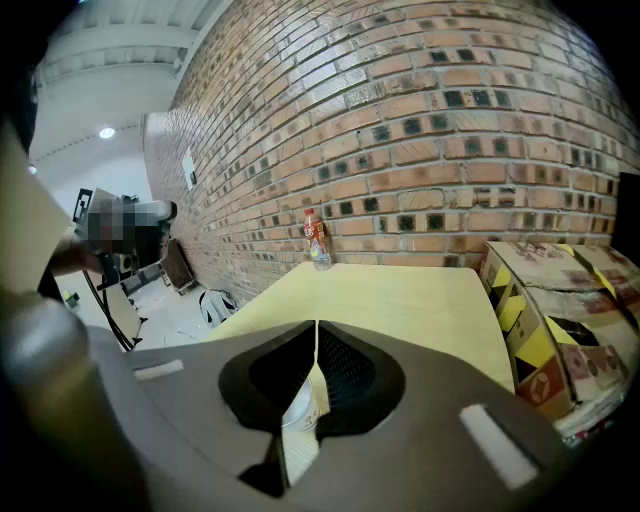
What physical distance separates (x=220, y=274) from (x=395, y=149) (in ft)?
5.724

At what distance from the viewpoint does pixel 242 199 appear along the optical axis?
2.236ft

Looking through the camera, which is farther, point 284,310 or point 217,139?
point 217,139

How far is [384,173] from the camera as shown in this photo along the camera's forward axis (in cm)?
34.3

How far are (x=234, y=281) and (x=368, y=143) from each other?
1409 mm

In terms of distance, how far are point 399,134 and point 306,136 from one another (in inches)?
10.57

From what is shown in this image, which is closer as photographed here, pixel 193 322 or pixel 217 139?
pixel 217 139

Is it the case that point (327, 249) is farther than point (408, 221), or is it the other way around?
point (327, 249)

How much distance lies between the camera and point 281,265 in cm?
74.1

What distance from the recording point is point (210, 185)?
0.807 metres

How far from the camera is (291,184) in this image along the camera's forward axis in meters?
0.501

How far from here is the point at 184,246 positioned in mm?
2157

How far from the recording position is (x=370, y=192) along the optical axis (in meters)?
0.385

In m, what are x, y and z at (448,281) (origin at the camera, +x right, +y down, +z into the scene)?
(0.313, 0.066, 0.302)

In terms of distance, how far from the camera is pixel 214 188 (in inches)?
31.22

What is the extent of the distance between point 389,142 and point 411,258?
317mm

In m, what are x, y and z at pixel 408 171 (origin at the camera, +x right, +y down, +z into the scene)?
(0.215, -0.203, 0.311)
